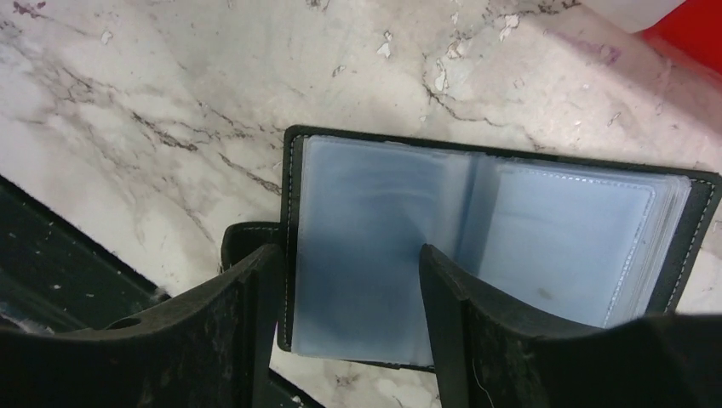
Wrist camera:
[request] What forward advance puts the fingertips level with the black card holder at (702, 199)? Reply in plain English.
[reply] Approximately 0.005 metres.
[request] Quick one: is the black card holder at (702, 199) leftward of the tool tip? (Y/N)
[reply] N
